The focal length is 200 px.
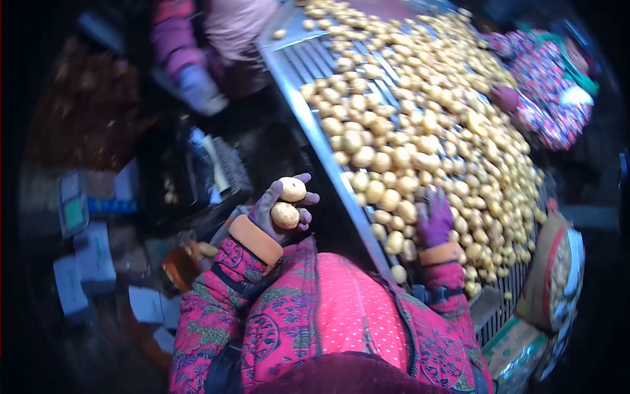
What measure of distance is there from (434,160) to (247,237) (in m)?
0.465

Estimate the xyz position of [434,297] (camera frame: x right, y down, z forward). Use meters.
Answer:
(0.239, 0.214, 0.358)

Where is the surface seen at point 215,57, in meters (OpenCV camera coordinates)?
(-0.402, -0.520, 0.520)

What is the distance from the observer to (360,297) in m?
0.264

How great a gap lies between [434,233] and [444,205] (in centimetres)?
8.0

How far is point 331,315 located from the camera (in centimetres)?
22.3

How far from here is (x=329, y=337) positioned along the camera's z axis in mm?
187

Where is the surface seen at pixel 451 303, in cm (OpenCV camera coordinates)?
(26.2, 21.4, 31.9)

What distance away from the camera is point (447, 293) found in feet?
1.126

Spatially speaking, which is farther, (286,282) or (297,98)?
(297,98)

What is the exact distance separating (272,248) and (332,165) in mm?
213

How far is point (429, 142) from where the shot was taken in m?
0.468

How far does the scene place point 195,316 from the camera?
22.2 centimetres

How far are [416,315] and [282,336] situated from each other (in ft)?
0.586

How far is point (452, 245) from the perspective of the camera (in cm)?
35.7

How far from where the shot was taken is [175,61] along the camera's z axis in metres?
0.272

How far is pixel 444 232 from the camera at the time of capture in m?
0.407

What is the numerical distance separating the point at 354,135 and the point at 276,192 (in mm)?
221

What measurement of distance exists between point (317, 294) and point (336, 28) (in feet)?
2.404
